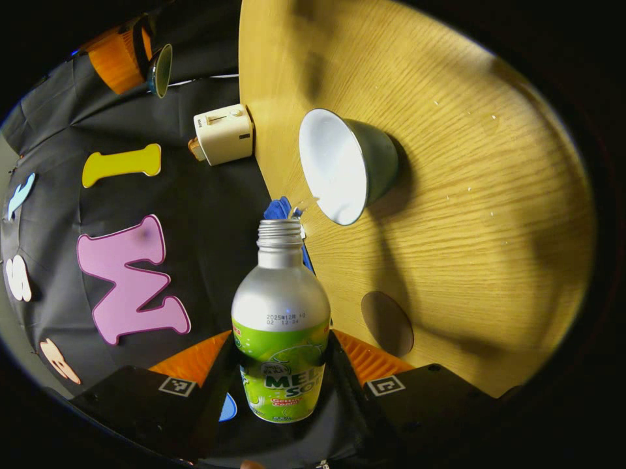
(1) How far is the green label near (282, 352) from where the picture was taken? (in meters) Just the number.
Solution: 0.094
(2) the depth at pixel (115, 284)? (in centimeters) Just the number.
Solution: 30.8
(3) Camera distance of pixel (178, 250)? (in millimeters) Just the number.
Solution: 404
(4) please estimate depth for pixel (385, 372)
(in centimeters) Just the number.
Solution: 7.8
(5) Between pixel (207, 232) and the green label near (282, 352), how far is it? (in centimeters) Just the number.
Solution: 42.7
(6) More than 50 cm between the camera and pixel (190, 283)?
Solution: no
